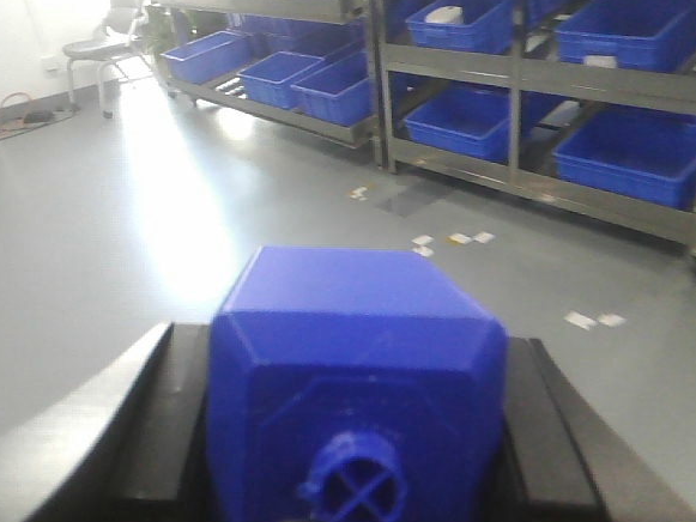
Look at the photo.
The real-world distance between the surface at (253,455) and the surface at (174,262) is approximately 2.20 m.
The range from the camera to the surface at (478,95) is 2.43 m.
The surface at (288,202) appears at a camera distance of 2.50 m.
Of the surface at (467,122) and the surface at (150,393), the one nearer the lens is the surface at (150,393).
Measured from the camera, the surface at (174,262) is 2.18 m away.
